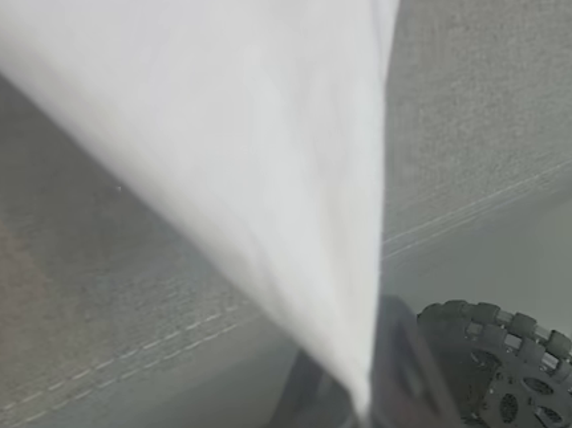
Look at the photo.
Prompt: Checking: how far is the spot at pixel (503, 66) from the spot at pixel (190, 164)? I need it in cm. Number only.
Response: 17.0

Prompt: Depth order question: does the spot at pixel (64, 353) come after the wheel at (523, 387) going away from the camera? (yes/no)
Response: No

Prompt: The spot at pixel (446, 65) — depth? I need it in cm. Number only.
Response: 21.6

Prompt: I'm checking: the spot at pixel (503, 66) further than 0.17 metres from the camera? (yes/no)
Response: Yes

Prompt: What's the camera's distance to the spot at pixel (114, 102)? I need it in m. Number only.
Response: 0.104

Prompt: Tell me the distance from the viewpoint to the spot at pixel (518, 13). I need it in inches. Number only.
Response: 9.3

